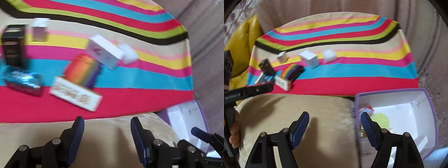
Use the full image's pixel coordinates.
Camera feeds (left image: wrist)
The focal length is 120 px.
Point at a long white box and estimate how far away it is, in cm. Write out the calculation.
Pixel: (76, 96)
Edges: (52, 84), (98, 105)
Apparent size = √((98 − 52)² + (105 − 84)²) = 51 px
Real size ≈ 8.1 cm
Depth = focal length × real size / apparent size = 120 × 8.1 / 51 = 19.1 cm
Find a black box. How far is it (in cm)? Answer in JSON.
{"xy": [13, 45], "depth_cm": 11.8}
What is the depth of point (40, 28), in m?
0.198
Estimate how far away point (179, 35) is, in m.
0.448
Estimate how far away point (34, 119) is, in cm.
15.9
